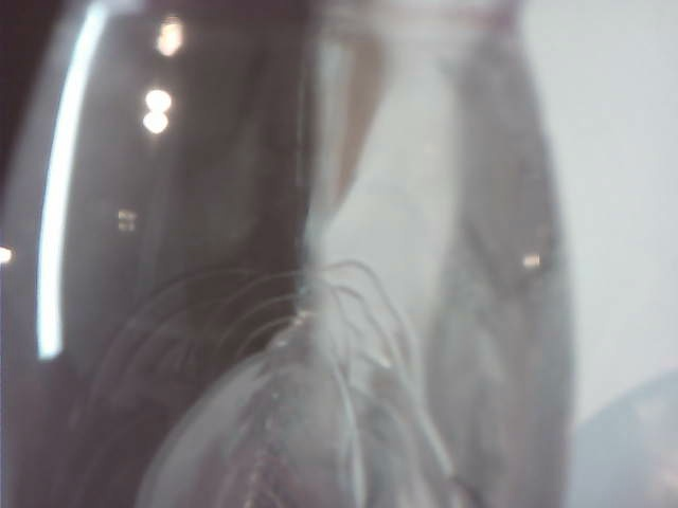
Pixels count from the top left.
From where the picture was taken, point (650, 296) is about 165 millimetres away.
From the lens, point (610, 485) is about 165 millimetres away.
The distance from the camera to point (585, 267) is 191 millimetres.
